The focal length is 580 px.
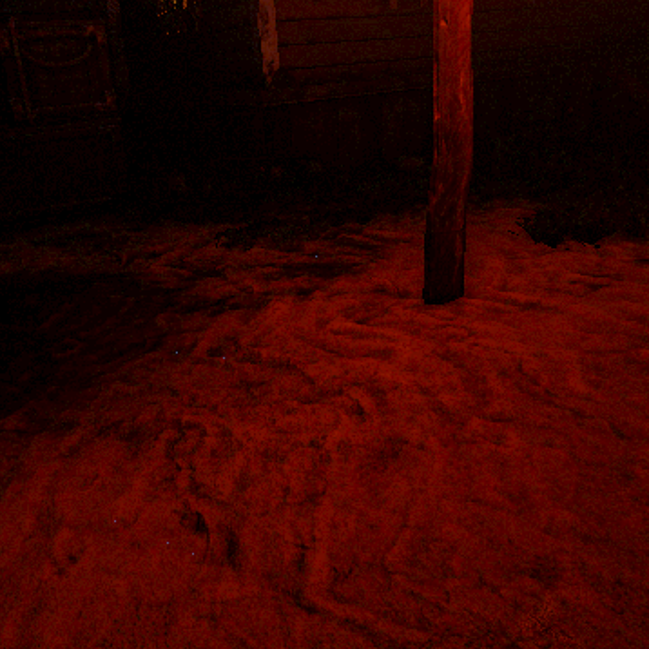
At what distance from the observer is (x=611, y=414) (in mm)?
2230

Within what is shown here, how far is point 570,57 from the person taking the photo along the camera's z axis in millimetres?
7359

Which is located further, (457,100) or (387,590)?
(457,100)

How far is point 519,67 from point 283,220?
3874mm

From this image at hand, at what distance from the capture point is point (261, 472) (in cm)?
191

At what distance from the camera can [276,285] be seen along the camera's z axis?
137 inches

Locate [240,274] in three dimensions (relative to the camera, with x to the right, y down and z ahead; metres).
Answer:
(-0.55, -0.33, 3.61)

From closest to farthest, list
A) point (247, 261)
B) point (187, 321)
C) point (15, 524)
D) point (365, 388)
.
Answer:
point (15, 524), point (365, 388), point (187, 321), point (247, 261)

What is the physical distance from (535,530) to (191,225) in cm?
376

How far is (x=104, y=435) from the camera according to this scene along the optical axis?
212 cm

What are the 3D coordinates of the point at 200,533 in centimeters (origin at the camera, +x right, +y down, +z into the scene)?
(-37, 59, 170)

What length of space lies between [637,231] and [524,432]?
251 centimetres

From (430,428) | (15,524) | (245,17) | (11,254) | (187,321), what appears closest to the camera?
(15,524)

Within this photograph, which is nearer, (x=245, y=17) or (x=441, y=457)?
(x=441, y=457)

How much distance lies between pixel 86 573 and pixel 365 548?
751 mm

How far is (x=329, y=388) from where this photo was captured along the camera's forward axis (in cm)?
240

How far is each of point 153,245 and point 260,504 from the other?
3.04 m

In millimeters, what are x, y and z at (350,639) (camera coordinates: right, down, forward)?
(47, 710, 1420)

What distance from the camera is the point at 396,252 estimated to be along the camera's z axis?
3.99m

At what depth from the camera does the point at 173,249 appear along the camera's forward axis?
4177 millimetres

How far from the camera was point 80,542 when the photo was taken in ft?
5.43

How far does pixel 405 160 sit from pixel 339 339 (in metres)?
3.81

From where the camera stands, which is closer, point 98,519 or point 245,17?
point 98,519
